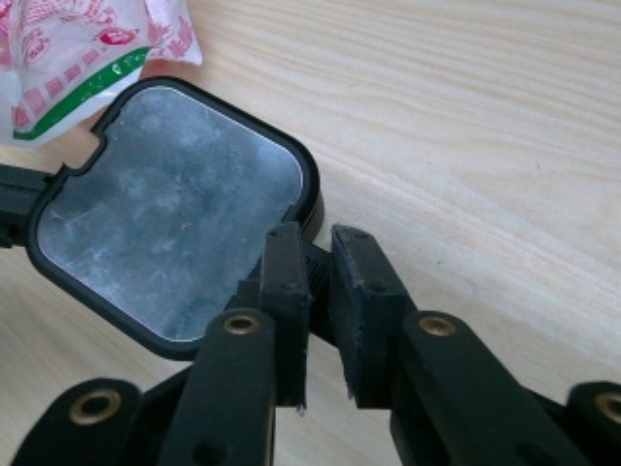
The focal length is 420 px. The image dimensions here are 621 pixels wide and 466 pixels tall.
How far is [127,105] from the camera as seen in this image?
0.459ft

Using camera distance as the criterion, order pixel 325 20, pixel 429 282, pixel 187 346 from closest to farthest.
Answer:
pixel 187 346, pixel 429 282, pixel 325 20

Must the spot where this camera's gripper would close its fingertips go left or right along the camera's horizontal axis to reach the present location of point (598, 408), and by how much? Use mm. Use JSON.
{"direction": "right", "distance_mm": 38}

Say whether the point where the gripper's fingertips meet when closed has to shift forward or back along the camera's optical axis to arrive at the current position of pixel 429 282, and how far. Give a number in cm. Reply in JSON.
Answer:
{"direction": "forward", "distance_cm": 8.4}

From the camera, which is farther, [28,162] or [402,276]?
[28,162]

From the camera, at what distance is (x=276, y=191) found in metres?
0.128

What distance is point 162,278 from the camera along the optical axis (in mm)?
125

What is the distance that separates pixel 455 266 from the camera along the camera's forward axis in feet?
0.647

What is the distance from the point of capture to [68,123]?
0.198 metres

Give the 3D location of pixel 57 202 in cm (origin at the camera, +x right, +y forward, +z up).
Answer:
(-8.2, 13.1, 1.0)

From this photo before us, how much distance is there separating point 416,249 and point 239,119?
0.354 feet

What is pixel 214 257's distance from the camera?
0.126 metres

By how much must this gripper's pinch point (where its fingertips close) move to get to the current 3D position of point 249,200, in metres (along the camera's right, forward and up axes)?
(-0.019, 0.018, 0.016)

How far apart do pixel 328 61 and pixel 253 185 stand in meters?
0.153

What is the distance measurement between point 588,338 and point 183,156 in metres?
0.173

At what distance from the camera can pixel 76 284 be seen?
12.4 centimetres

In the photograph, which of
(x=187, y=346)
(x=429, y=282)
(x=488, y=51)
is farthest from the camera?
(x=488, y=51)

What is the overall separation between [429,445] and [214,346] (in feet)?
0.118

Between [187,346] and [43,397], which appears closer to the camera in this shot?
[187,346]

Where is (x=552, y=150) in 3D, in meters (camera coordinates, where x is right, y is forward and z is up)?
(0.115, 0.210, 0.039)

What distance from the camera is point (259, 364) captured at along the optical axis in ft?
0.199

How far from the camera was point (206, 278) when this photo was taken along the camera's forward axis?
0.124 meters

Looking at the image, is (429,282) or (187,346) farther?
(429,282)

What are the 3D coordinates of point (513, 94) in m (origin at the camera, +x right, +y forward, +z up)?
(0.104, 0.224, 0.071)

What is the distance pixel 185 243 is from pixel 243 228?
19mm

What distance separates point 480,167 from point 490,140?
0.016 metres

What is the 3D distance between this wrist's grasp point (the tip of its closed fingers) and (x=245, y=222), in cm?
2.7
